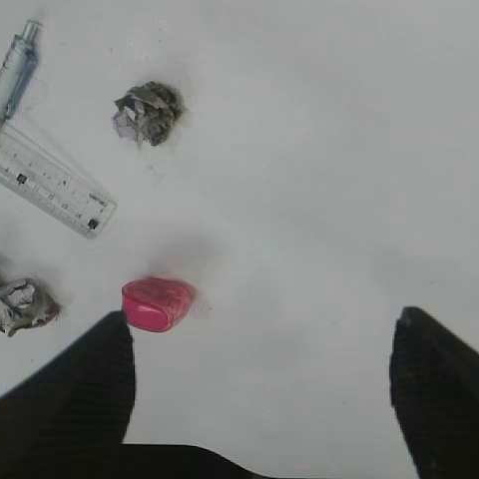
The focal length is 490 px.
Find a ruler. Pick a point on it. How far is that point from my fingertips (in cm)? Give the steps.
Where the fingertips would meet: pixel (259, 323), depth ~ 12.1 cm
Ruler: pixel (17, 164), depth ~ 30.4 cm
Forward = object depth - fingertip depth = 30.4 - 12.1 = 18.3 cm
Right of the fingertips ~ -15.1 cm
Down from the fingertips ~ -6.0 cm
Distance = sqrt(forward**2 + right**2 + down**2) = sqrt(18.3**2 + (-15.1)**2 + (-6.0)**2) = 24.5 cm
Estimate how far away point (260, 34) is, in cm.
27.4
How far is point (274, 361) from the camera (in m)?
0.317
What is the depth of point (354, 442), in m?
0.322
